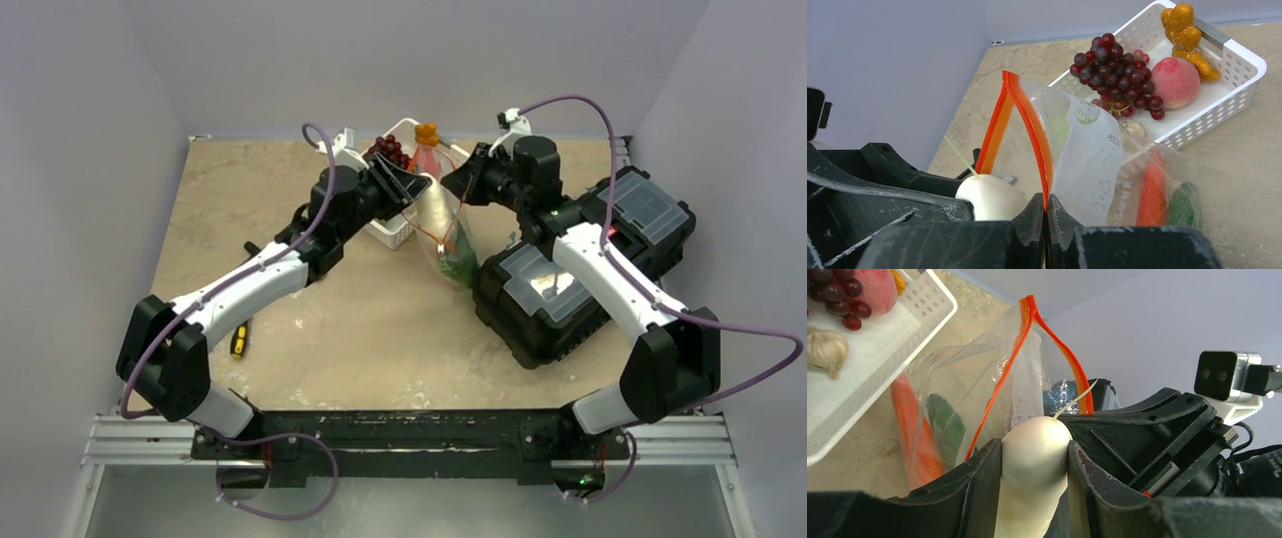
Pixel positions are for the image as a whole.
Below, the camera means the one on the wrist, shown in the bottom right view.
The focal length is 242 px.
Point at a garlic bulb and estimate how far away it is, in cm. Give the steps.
Pixel: (826, 350)
Opposite edges: (822, 368), (829, 330)
Span in pixels = √((829 - 822)² + (368 - 330)²) = 39 px
Real span ≈ 4.3 cm
Depth = focal length · real span / span in pixels = 242 · 4.3 / 39 = 26.7 cm
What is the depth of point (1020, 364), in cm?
18.2
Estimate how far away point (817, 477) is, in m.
0.261
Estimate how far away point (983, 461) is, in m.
0.103
